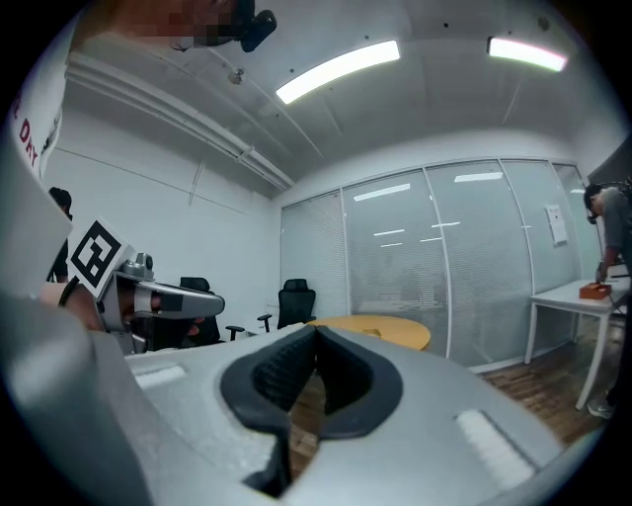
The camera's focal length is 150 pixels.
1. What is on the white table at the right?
A small orange-red object
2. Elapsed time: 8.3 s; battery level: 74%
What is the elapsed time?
8.3 s
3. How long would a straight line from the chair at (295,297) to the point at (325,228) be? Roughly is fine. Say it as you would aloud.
one hundred four centimetres
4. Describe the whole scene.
A fisheye view shows a white-walled room with frosted glass partitions, bright ceiling lights and a wood-look floor. Black office chairs and a round yellow-topped table are in the background, and a person stands by a white table on the right. Black gripper fingers are in the foreground, with another device carrying a black-and-white square marker on the left.
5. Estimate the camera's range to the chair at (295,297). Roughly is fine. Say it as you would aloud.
one hundred ninety-five centimetres
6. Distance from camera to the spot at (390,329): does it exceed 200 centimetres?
no
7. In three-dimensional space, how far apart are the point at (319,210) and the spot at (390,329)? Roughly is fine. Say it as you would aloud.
one hundred seventy-five centimetres
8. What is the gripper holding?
Nothing
